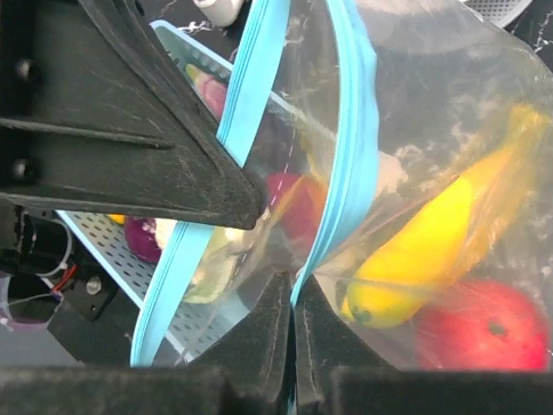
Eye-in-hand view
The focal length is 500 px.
Operator: i need the depth for the surface at 86,70
Round it.
Robot: 15 centimetres
Operator: From where the camera stands, is the surface at 294,325 or the surface at 235,407 closer?
Robot: The surface at 235,407
Operator: Order the surface at 42,230 and the surface at 161,138 by distance to the camera: which is closest?
Robot: The surface at 161,138
Operator: What depth would a depth sensor at the camera report for the surface at 29,117? Round it.
Robot: 15 centimetres
Operator: Report the depth value at the surface at 151,49. Round it.
Robot: 16 centimetres
